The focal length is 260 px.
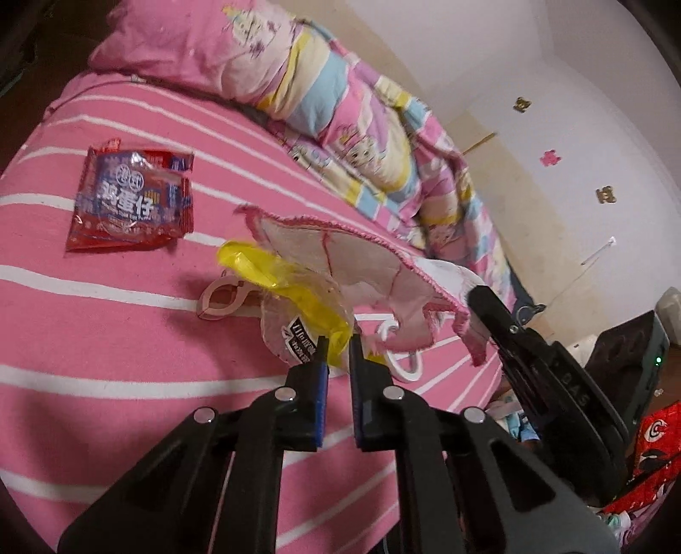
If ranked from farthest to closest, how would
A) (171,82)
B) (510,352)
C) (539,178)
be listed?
(539,178) > (171,82) > (510,352)

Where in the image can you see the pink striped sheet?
(107, 341)

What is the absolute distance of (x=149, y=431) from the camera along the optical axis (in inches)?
4.14

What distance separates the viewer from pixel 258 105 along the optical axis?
38.3cm

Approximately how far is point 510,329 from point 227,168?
33.3 centimetres

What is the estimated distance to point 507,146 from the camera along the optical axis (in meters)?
1.522

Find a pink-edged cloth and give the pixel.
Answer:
(362,273)

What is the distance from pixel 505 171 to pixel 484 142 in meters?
0.303

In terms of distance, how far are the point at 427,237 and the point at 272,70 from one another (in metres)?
0.633

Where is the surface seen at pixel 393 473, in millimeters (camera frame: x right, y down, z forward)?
(62, 219, 231)

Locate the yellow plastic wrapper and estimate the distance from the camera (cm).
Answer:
[294, 294], 13.6 cm

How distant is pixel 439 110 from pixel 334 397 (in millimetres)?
2235

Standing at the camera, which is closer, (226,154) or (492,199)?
(226,154)

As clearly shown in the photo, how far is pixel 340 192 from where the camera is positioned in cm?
51.2

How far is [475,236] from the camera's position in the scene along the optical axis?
2.292 feet

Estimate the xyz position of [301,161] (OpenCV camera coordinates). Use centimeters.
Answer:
(-6.8, -21.8, 45.6)

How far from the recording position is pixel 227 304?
204 mm

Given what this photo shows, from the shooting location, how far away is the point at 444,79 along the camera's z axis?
1425 mm

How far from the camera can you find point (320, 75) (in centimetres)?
37.5

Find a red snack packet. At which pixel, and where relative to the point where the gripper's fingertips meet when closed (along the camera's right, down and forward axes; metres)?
[132,200], offset (-0.163, -0.096, 0.024)

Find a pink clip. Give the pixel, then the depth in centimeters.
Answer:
(224, 298), 20.4 centimeters

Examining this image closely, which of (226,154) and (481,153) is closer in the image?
(226,154)
